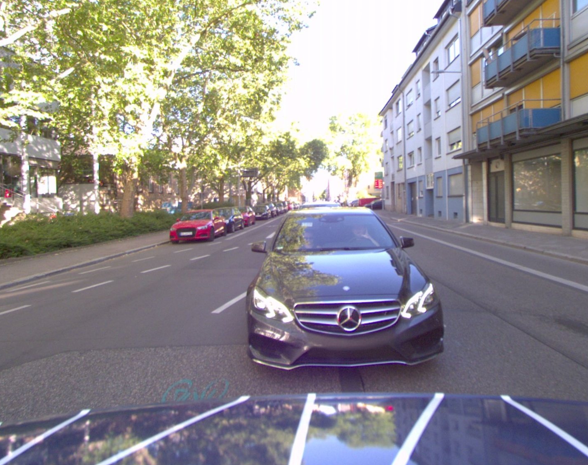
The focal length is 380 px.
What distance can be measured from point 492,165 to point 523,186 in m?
2.25

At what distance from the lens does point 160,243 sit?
55.9ft

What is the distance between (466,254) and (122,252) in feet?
38.8

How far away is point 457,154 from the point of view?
2206 cm

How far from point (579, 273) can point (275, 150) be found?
114 feet

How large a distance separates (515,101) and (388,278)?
15.8 meters

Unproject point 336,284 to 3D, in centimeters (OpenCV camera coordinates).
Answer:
(42, 49, 363)

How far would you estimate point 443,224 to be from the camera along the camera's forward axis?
22.4 metres

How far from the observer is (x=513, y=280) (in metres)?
7.71

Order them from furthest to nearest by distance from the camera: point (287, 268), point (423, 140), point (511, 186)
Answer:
point (423, 140), point (511, 186), point (287, 268)

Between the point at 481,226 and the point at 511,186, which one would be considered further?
the point at 481,226

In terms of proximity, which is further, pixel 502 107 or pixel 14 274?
pixel 502 107

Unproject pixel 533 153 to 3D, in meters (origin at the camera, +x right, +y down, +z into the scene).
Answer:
(9.62, -3.15, 14.37)

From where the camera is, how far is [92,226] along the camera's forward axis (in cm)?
1571

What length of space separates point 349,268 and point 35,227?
13.8m

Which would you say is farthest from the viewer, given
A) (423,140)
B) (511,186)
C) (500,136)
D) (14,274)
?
(423,140)

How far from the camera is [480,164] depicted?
20.1 m

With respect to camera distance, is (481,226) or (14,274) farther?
(481,226)

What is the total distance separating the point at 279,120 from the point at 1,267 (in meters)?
25.3

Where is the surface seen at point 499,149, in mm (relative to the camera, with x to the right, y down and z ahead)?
(8812, -3544, 15398)

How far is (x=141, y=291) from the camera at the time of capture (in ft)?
25.9

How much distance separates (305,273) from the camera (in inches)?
160

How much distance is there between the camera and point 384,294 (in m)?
3.52
